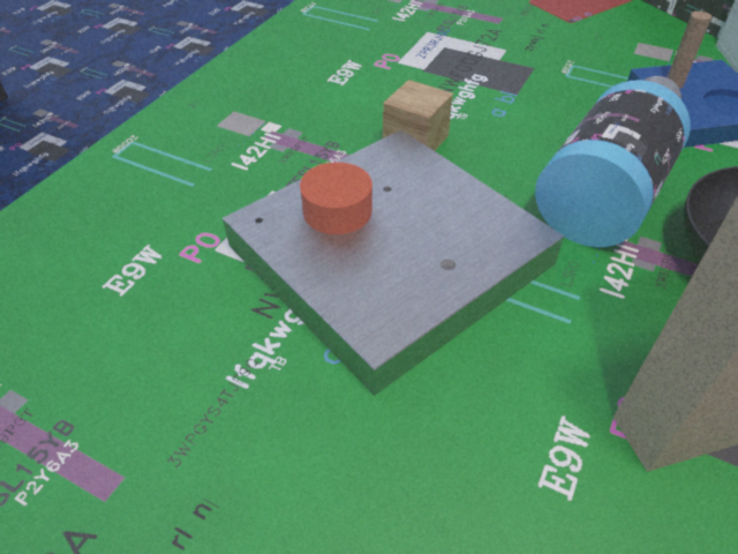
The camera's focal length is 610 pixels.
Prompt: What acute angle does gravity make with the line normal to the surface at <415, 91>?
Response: 0 deg

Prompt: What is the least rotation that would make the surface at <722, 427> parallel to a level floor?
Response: 90 deg

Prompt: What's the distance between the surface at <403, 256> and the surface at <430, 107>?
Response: 5 inches

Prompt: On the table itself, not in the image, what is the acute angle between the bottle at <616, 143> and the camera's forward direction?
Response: 34 deg

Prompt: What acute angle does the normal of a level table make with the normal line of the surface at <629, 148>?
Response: 17 deg

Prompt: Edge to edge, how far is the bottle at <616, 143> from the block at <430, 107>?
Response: 3 inches

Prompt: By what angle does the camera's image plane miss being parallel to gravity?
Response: 47 deg

